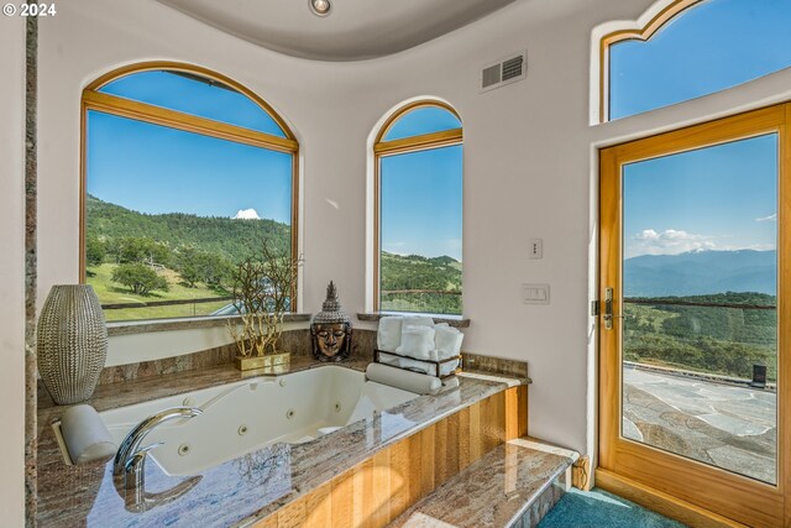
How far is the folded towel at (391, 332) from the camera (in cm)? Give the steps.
Endpoints: (391, 315), (386, 351)
True size ≈ 21.7 cm
Apparent size = √((391 - 386)² + (351 - 315)²) = 36 px
Focal length ≈ 400 px
Depth = focal length · true size / apparent size = 400 · 21.7 / 36 = 241.1 cm
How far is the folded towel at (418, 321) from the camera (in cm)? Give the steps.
Endpoints: (402, 320), (434, 322)
True size ≈ 18.8 cm
Apparent size = √((434 - 402)² + (322 - 320)²) = 32 px
Depth = focal length · true size / apparent size = 400 · 18.8 / 32 = 235.0 cm
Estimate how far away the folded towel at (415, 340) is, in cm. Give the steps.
Endpoints: (396, 348), (434, 348)
True size ≈ 20.9 cm
Apparent size = 434 - 396 = 38 px
Depth = focal length · true size / apparent size = 400 · 20.9 / 38 = 220.0 cm
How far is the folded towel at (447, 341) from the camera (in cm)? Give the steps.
Endpoints: (447, 326), (447, 359)
True size ≈ 18.5 cm
Apparent size = 359 - 326 = 33 px
Depth = focal length · true size / apparent size = 400 · 18.5 / 33 = 224.2 cm
